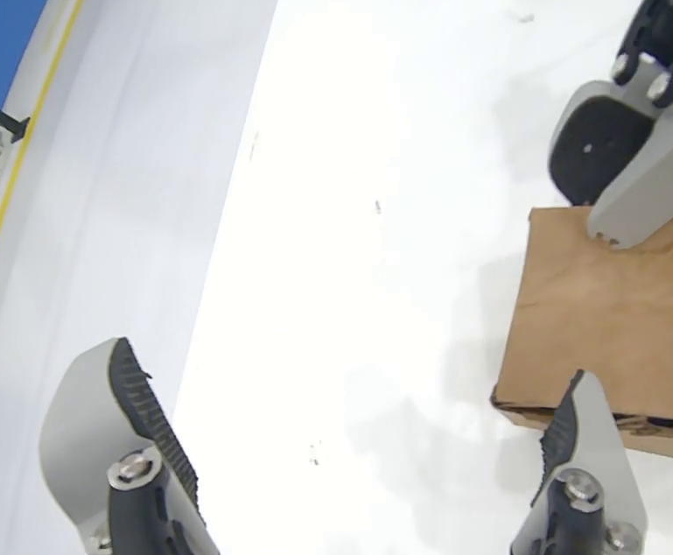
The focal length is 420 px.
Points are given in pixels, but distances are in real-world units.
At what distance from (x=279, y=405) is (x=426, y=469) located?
0.11 m

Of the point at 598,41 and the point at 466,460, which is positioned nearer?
the point at 466,460

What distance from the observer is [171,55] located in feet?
6.47

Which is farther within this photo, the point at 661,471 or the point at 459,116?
the point at 459,116

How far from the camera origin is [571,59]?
0.28m

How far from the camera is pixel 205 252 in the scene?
1.42m

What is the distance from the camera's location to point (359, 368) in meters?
0.26

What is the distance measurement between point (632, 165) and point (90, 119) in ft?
8.05

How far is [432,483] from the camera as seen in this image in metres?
0.21

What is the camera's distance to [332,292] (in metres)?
0.29

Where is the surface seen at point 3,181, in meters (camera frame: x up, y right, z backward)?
(0.528, -1.831, -2.430)

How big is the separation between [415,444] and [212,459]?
0.15 metres

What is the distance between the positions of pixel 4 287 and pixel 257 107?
7.246ft

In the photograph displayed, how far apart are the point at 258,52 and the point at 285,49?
4.570ft

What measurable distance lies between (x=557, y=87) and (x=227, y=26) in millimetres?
1856

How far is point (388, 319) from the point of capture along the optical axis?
0.27 meters

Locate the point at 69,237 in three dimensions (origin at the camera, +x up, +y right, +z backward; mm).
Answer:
(170, -1141, -1872)

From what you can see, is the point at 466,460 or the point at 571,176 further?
the point at 466,460

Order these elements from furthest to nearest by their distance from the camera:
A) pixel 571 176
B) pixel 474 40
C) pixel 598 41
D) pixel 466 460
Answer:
pixel 474 40 → pixel 598 41 → pixel 466 460 → pixel 571 176

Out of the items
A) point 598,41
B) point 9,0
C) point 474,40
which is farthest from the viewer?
point 9,0

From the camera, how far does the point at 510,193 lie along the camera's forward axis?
0.856 feet

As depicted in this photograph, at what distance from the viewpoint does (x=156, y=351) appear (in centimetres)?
136.6

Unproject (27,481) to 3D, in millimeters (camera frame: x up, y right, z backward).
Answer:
(-751, -1171, -1467)
